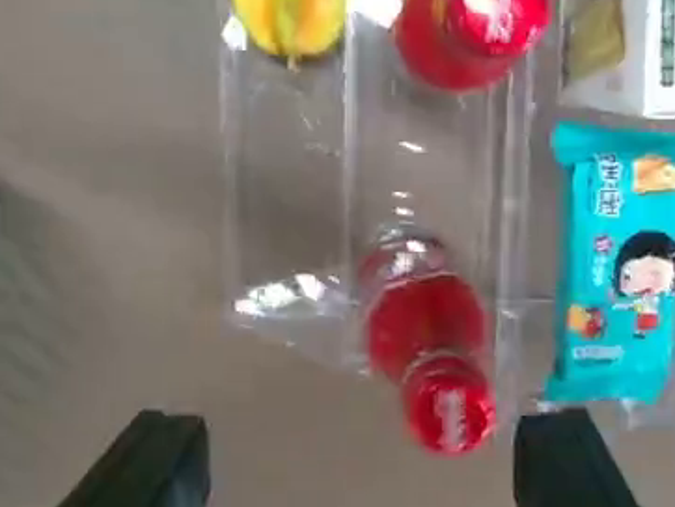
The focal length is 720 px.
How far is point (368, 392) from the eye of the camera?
0.50 meters

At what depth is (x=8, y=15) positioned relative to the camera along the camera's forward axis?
0.45m

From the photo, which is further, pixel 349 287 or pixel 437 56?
pixel 349 287

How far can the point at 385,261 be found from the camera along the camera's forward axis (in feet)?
1.12

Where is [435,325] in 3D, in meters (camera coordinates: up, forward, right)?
(-0.026, 0.263, 0.036)

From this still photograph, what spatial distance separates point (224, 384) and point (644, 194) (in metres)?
0.32

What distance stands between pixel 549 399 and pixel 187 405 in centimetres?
27.5

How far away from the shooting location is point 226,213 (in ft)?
1.56

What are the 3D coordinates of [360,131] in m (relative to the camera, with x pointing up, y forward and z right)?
(0.079, 0.461, 0.016)

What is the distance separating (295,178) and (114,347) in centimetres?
16.4

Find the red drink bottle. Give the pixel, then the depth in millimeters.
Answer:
(435, 349), 248 millimeters

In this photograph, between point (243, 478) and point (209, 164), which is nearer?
point (209, 164)

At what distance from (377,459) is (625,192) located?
0.983ft

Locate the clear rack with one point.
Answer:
(286, 213)

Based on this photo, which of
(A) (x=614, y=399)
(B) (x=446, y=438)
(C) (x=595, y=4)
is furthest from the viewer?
(A) (x=614, y=399)

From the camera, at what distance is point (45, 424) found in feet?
1.67

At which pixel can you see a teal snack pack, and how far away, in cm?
(616, 269), 28.7 cm

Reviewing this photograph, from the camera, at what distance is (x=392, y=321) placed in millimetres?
278

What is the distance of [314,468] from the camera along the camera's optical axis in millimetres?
515

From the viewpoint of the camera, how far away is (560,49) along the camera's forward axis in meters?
0.29
